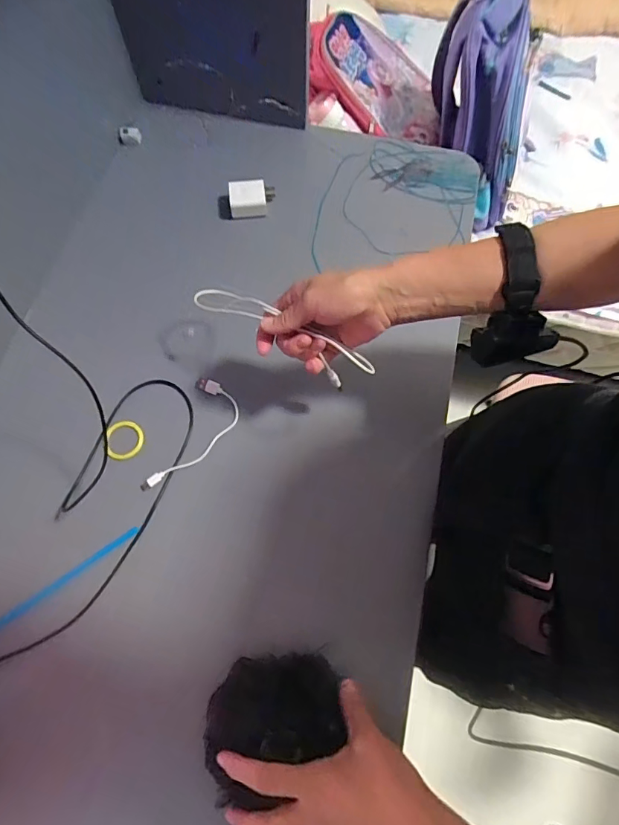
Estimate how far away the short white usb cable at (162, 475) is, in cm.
49.2
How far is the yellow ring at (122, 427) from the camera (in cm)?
48.8
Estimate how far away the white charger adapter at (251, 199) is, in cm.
59.0
